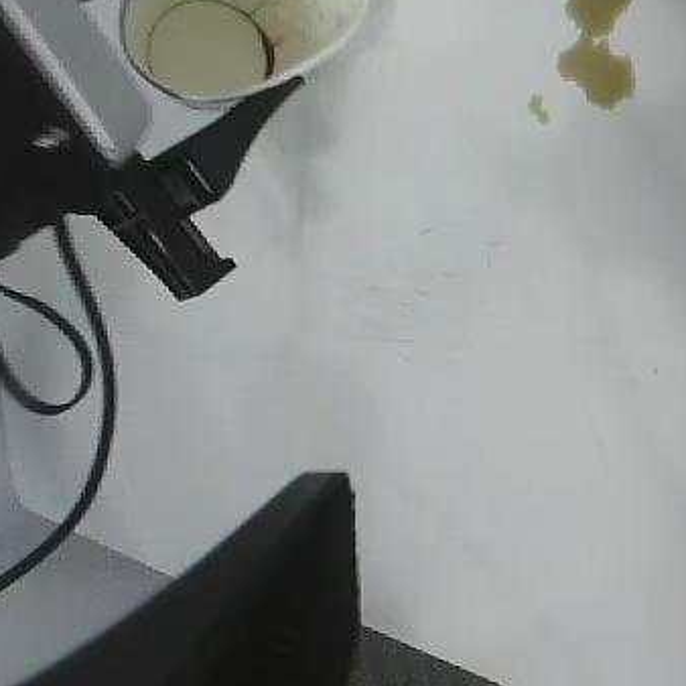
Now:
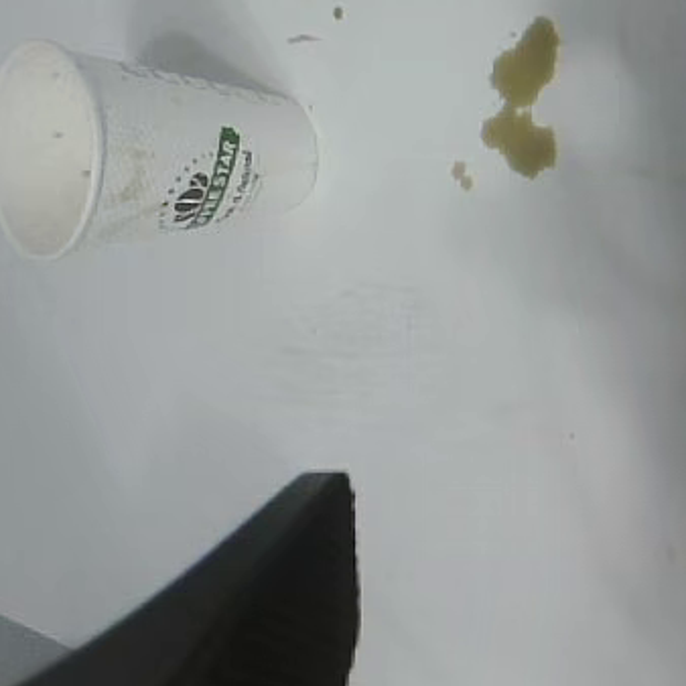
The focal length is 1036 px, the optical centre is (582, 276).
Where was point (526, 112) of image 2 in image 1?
[603, 41]
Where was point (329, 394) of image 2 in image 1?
[410, 333]
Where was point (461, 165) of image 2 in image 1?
[538, 99]
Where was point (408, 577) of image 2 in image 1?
[493, 511]
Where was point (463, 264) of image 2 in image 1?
[541, 200]
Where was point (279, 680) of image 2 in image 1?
on the gripper
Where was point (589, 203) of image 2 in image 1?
[670, 134]
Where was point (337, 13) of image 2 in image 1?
out of view
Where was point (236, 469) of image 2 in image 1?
[322, 407]
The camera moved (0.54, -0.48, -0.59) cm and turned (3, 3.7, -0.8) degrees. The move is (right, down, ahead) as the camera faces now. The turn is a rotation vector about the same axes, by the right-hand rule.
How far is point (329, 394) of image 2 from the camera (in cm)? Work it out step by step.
Match in image 1: (410, 333)
Lens distortion: small
Without the rotation = (410, 333) rotated by (-3, -3.7, 0.8) degrees = (338, 386)
Disparity in x = 338 - 329 = 9 px, too small to triangulate
Depth: about 48.6 cm
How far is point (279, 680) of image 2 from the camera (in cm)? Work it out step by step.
Match in image 1: it moves with the camera, so can't triangulate
Depth: about 9.6 cm
